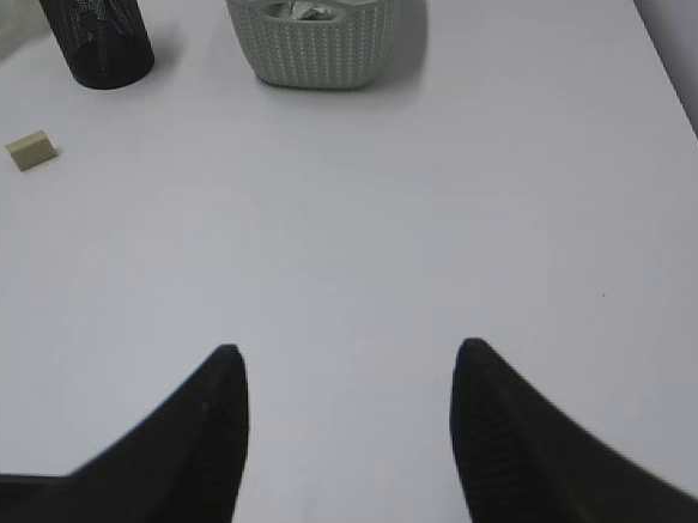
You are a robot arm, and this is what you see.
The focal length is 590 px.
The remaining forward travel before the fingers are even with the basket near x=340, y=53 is 42cm.
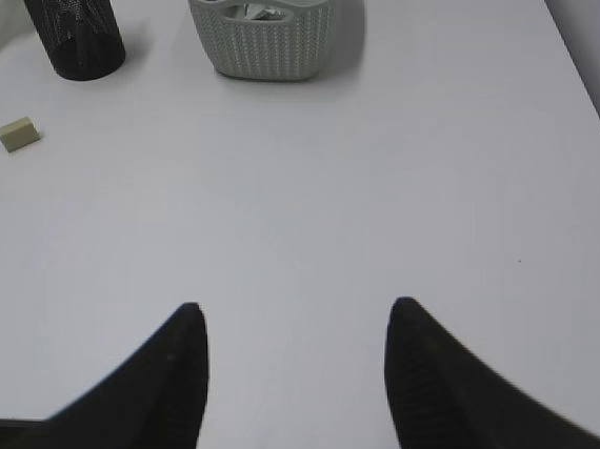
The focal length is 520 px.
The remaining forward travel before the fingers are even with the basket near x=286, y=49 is 42cm.
